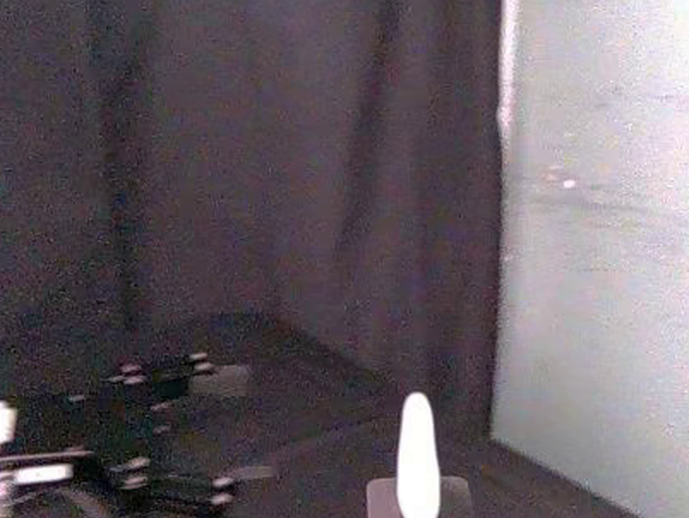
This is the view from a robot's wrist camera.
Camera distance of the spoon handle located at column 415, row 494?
6 in.
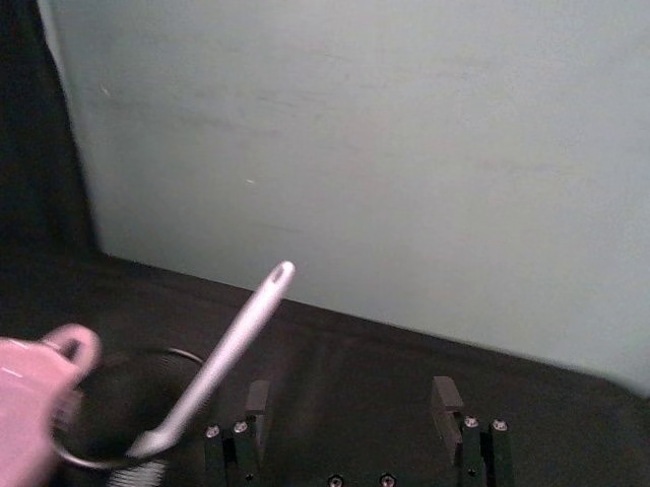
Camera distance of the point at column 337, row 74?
26 in.
